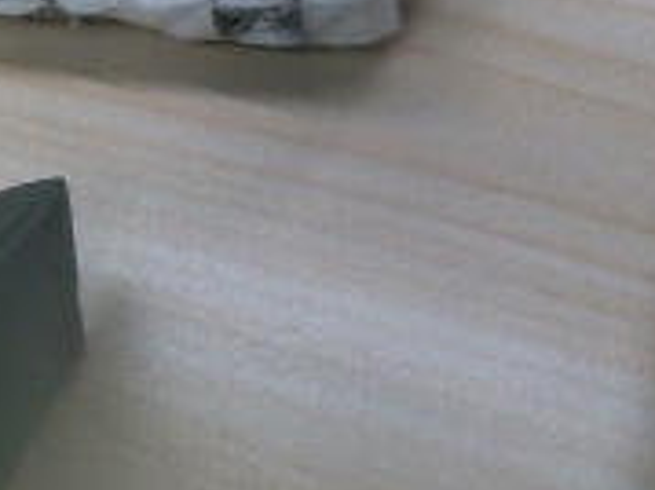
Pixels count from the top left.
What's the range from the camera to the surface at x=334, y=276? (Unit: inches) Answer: The surface at x=334, y=276 sits about 4.1 in away.
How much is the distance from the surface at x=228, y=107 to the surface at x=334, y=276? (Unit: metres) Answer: ~0.030 m
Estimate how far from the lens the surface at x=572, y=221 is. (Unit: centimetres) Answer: I'd say 10.8 cm.
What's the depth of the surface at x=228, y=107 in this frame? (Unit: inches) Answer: Its depth is about 4.5 in.
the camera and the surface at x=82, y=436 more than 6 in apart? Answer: nope
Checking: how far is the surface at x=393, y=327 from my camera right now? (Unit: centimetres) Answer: 10.2 cm.
